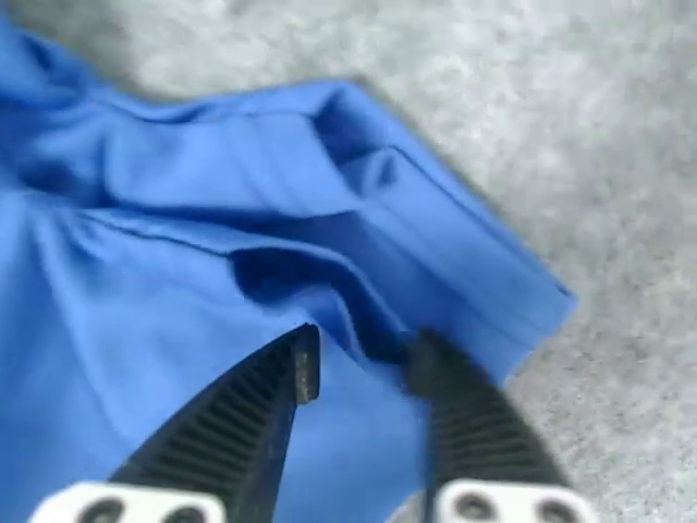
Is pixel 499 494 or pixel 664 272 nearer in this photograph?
pixel 499 494

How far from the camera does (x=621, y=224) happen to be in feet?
0.418

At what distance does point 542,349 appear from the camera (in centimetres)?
14.0

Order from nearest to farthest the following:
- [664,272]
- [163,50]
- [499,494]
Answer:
[499,494], [163,50], [664,272]

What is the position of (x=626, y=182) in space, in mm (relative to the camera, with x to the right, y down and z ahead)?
(67, -20, 123)

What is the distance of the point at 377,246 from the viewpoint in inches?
4.81

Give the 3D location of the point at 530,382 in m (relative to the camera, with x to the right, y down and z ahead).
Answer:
(0.050, 0.035, 0.144)

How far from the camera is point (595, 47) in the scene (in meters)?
0.111

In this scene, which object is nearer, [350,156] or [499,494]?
[499,494]

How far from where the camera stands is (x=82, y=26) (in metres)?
0.104

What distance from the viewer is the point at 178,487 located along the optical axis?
0.079 meters

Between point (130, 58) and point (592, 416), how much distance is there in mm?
157

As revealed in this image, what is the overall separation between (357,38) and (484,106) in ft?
0.107

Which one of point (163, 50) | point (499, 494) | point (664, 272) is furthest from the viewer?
point (664, 272)

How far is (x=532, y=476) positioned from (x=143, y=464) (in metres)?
0.065

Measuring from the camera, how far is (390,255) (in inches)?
4.82

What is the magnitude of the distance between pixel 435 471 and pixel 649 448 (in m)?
0.110

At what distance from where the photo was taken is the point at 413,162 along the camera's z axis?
0.114m

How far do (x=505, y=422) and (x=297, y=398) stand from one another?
49 mm

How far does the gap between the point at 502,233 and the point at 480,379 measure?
3.6cm

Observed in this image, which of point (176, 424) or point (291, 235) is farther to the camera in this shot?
point (291, 235)

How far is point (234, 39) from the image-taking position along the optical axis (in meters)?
0.106

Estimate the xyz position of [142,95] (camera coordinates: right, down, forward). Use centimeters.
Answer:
(-4.8, -3.7, 10.9)
